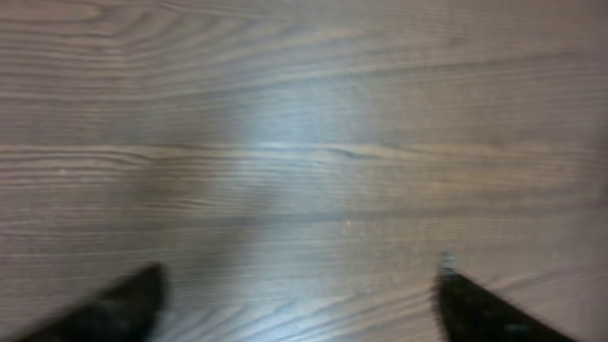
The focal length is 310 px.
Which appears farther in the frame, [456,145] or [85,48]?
[456,145]

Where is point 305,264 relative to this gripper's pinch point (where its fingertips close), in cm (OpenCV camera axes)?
(0.1, 6.3, 22.8)

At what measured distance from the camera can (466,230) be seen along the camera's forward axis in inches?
14.36

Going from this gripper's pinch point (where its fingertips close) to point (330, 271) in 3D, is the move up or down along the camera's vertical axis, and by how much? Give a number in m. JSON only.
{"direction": "down", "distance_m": 0.072}

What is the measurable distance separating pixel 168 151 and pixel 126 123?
0.143 feet

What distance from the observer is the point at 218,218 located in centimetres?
30.0

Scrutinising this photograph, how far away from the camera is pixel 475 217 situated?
36.6 cm

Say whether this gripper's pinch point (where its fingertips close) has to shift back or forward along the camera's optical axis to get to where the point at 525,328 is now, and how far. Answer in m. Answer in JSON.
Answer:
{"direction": "back", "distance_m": 0.035}

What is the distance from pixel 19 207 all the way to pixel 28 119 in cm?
7.6

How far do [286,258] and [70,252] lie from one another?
0.645 feet

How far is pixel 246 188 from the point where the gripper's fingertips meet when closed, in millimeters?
218

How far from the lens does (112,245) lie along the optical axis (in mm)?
281

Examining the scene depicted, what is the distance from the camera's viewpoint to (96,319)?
6.4cm

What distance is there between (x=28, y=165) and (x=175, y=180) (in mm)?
119

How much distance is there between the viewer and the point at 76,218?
10.76 inches

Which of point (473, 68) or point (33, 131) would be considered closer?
point (33, 131)

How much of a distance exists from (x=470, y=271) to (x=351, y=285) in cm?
15.3

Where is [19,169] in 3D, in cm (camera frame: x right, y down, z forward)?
(-24.5, -0.2, 26.2)

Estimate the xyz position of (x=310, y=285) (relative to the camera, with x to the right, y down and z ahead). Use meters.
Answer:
(0.005, 0.120, 0.325)

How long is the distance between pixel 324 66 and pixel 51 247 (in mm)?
304

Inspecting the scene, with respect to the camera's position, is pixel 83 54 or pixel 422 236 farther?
pixel 422 236

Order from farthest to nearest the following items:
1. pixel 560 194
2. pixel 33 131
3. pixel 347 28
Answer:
pixel 560 194, pixel 347 28, pixel 33 131

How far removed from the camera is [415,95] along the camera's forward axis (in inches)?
13.39

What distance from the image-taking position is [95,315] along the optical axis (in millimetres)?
64

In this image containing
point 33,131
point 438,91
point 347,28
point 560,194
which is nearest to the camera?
point 33,131

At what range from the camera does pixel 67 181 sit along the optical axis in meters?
0.270

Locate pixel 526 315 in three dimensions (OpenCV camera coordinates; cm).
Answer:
(4.7, 3.0, 6.4)
